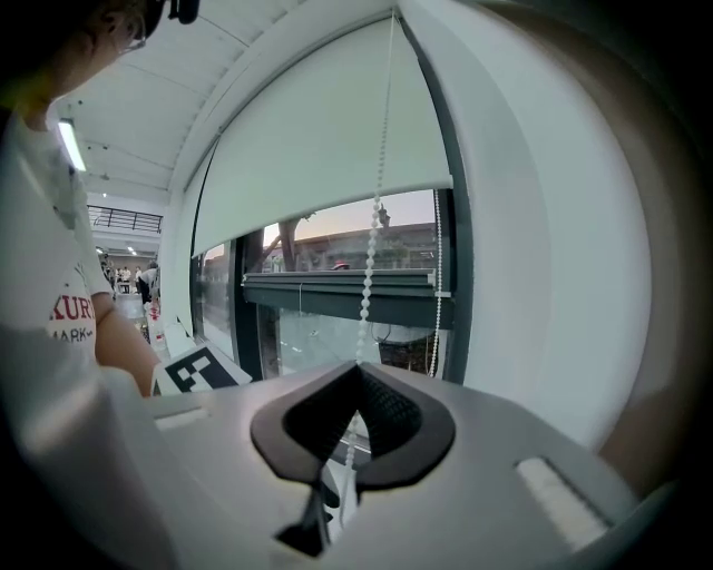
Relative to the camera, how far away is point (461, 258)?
30.3 cm

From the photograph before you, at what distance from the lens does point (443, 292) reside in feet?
1.091

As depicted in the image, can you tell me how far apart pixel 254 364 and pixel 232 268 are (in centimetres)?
49.3

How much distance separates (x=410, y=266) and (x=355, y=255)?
0.538ft

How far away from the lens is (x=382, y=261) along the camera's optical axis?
436 millimetres

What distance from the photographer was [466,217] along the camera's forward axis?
289 mm

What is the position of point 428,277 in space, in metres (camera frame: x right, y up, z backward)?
(0.147, 0.010, -0.351)

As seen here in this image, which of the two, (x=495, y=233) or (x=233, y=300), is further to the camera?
(x=233, y=300)

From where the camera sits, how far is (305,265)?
0.572m

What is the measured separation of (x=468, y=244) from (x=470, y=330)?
0.553ft

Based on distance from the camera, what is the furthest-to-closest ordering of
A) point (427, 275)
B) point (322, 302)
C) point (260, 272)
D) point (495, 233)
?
point (260, 272)
point (322, 302)
point (427, 275)
point (495, 233)

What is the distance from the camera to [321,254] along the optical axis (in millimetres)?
542

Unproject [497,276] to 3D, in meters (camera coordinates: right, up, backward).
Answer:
(0.249, 0.010, -0.257)

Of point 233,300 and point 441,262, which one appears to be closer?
point 441,262

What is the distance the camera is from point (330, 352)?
0.593m

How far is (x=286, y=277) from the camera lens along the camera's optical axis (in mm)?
561

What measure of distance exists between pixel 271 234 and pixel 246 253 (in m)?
0.158
